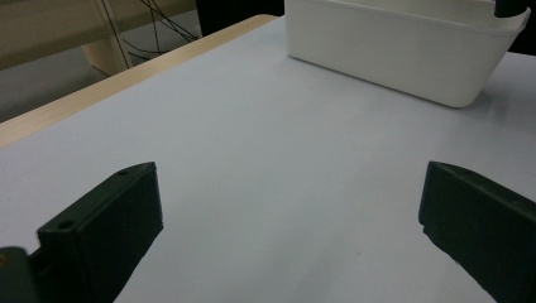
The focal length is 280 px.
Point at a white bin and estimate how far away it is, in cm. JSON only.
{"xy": [422, 47], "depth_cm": 30.2}
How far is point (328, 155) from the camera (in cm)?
27.7
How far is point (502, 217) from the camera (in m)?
0.069
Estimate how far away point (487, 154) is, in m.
0.274
